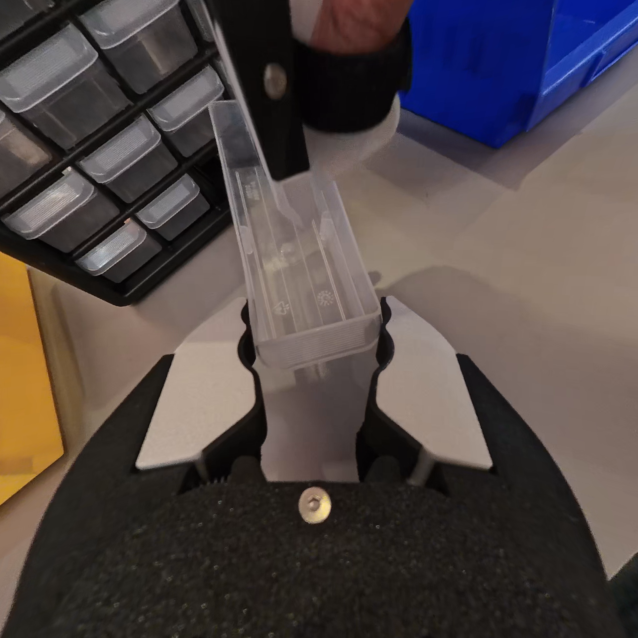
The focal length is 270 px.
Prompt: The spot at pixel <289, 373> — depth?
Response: 7.9 inches

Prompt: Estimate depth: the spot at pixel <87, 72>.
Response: 6.2 inches

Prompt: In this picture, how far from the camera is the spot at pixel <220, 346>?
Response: 3.7 inches

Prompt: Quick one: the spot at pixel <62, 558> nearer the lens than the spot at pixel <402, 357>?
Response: yep

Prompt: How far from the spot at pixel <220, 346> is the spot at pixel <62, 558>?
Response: 2.3 inches

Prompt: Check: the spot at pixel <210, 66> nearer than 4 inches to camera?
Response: nope

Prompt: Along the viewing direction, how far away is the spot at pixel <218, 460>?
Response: 2.5 inches

